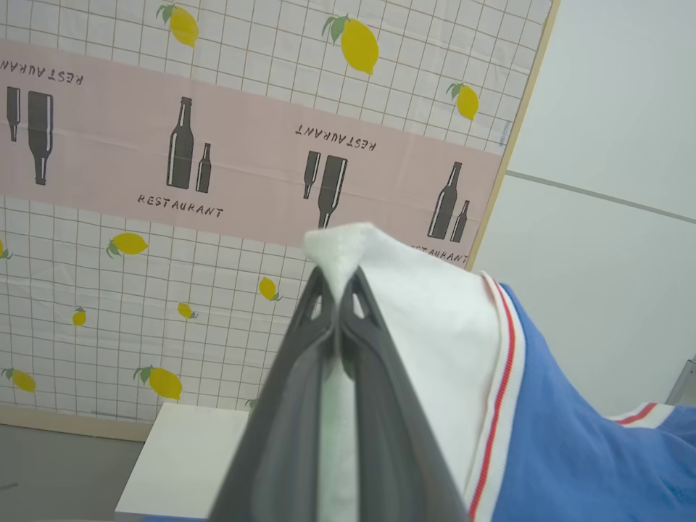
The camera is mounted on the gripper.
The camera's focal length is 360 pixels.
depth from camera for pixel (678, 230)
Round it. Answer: 122 centimetres
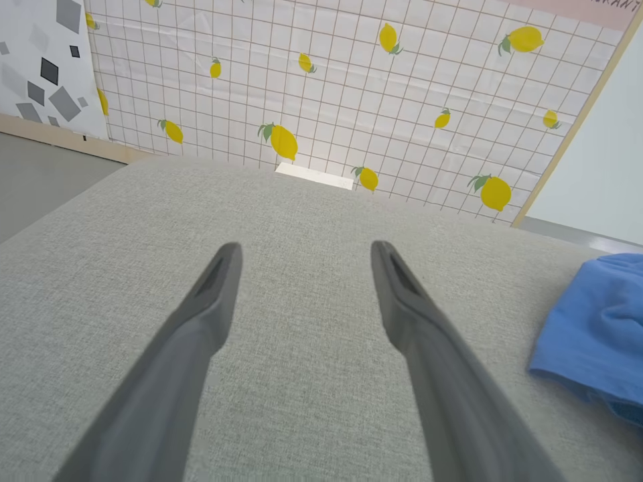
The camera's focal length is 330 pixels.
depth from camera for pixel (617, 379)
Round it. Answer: 21 centimetres
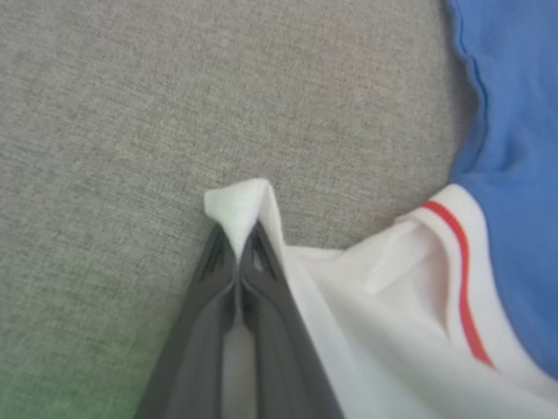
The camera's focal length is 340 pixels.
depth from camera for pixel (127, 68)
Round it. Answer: 10 centimetres
